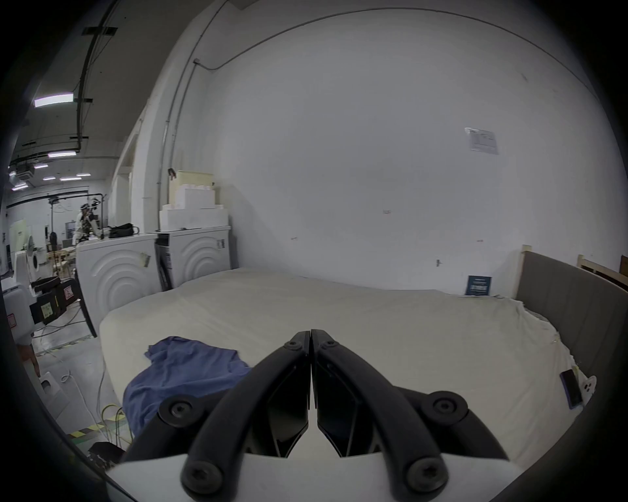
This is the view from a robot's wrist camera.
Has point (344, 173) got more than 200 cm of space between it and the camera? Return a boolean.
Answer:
false
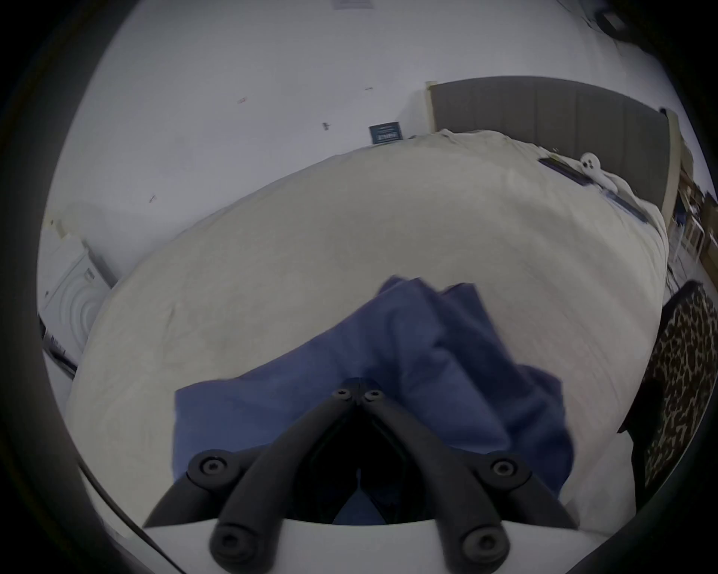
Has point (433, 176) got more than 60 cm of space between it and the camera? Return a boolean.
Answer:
false
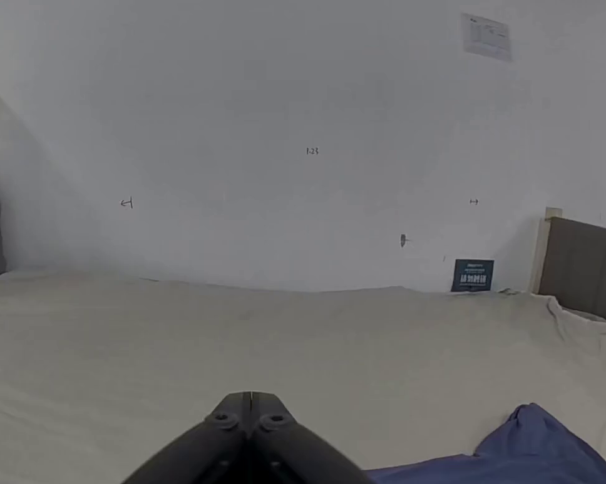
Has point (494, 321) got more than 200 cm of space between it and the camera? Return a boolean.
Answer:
false
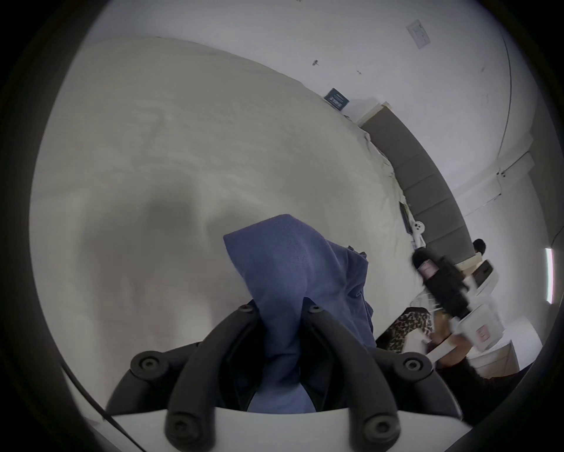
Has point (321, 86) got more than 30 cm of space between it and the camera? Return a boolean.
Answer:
true
